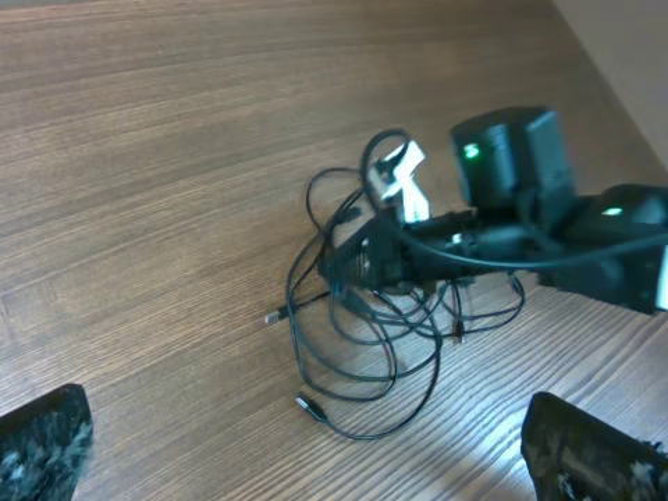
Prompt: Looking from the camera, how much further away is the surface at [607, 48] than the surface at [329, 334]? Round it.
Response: About 14 inches.

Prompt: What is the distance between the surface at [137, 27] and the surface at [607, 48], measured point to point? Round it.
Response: About 31 inches.

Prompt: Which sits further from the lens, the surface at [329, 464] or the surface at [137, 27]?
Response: The surface at [137, 27].

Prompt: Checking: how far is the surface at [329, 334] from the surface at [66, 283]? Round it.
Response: About 10 inches.

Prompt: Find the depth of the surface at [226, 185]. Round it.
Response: About 18 inches.

